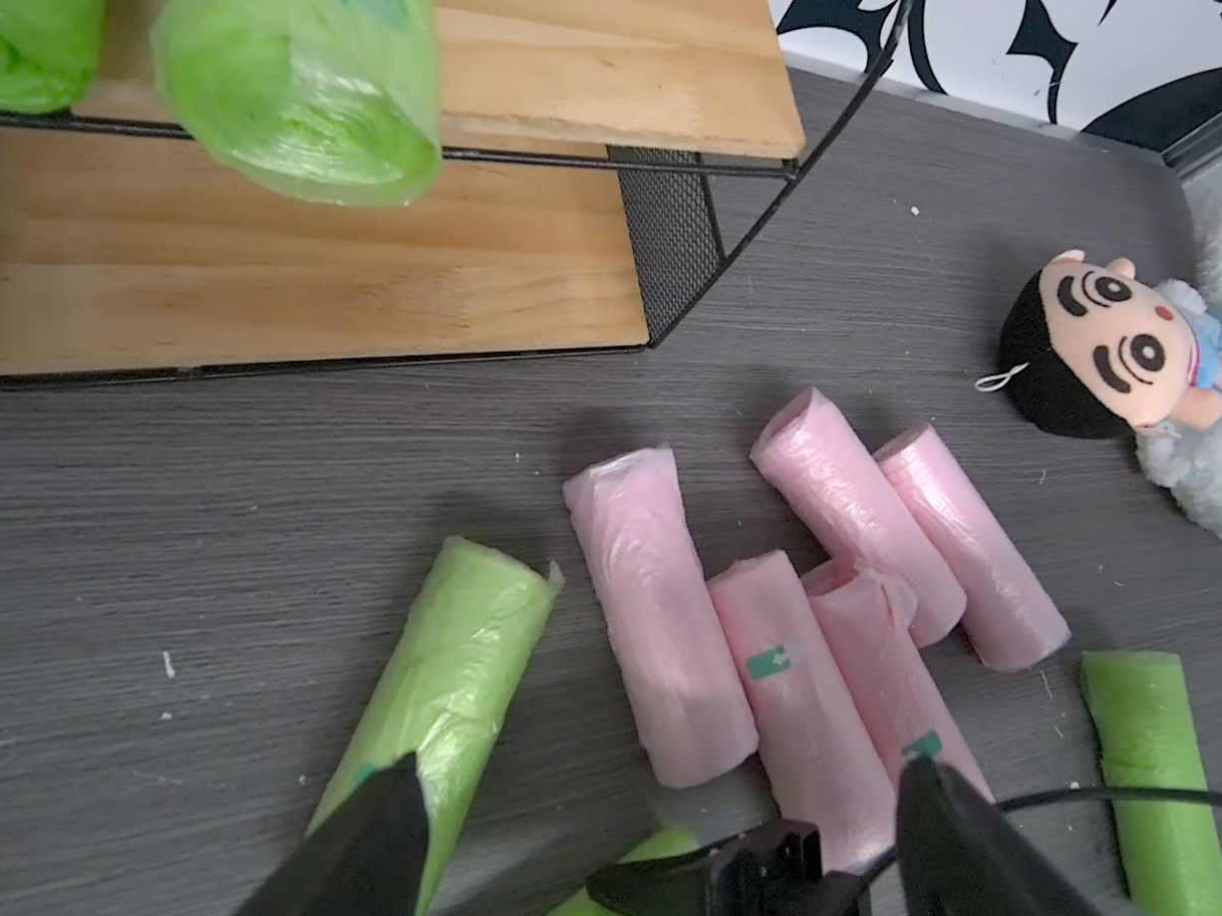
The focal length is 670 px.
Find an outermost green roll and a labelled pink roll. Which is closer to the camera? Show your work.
Outermost green roll: at (293, 42), depth ≈ 13.8 cm
Labelled pink roll: at (621, 498), depth ≈ 30.5 cm
Comparison: 13.8 < 30.5
Answer: outermost green roll
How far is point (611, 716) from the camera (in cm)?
32.0
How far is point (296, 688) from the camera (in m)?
0.277
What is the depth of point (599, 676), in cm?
32.3
